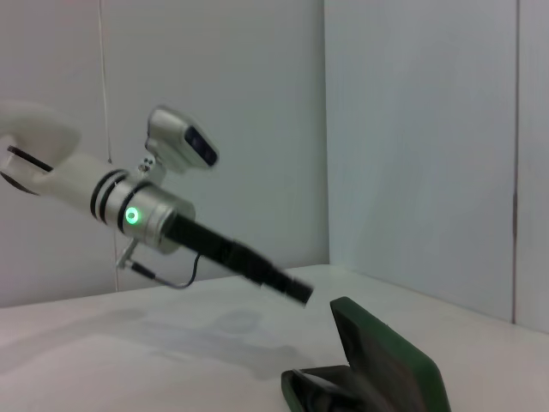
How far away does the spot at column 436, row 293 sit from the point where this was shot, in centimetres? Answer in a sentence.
Along the camera's viewing axis, the spot at column 436, row 293 is 72.2 cm out.
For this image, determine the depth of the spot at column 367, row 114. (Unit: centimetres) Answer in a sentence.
The estimated depth of the spot at column 367, row 114 from the camera is 81.3 cm.
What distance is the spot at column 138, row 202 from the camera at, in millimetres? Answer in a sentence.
The z-distance from the camera to the spot at column 138, row 202 is 421 mm.
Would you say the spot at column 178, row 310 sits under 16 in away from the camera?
no
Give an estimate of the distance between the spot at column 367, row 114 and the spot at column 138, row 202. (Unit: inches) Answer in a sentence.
The distance separating the spot at column 367, row 114 and the spot at column 138, row 202 is roughly 19.1 in.
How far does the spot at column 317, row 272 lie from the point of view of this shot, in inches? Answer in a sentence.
The distance from the camera to the spot at column 317, row 272 is 35.7 in.
